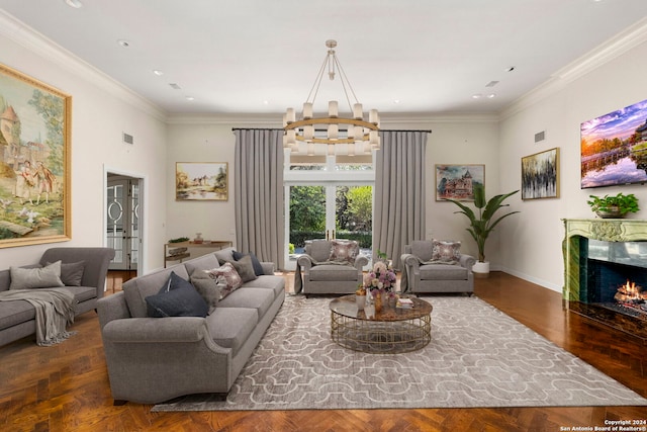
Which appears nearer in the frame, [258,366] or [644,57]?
[258,366]

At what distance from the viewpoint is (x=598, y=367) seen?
2.93m

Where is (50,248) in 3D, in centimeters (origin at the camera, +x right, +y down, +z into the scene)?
(-356, 42, 445)

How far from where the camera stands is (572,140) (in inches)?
208

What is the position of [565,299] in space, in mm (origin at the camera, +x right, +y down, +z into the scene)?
(3550, 1230, 5008)

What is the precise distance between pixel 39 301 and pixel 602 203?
21.6ft

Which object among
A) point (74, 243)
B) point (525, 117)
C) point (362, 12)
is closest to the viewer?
point (362, 12)

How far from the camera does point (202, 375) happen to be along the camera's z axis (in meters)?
2.39

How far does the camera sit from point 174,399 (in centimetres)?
246

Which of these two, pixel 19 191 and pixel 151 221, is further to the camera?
pixel 151 221

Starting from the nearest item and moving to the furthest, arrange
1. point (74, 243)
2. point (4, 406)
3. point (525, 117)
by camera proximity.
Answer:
point (4, 406), point (74, 243), point (525, 117)

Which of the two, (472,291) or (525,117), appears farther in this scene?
(525,117)

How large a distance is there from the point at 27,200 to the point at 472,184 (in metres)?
7.68

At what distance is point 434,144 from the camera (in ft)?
24.8

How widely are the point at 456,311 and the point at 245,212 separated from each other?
15.2 ft

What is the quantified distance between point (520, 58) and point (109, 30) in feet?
17.7

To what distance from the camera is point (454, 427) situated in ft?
7.09

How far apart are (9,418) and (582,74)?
736 cm

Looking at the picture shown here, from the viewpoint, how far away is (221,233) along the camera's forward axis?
7617 millimetres

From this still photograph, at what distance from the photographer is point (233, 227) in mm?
7602

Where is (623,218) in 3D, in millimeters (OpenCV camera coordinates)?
(3744, 25, 4266)

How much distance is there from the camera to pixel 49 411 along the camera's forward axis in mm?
2334

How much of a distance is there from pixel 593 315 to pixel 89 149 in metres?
7.39
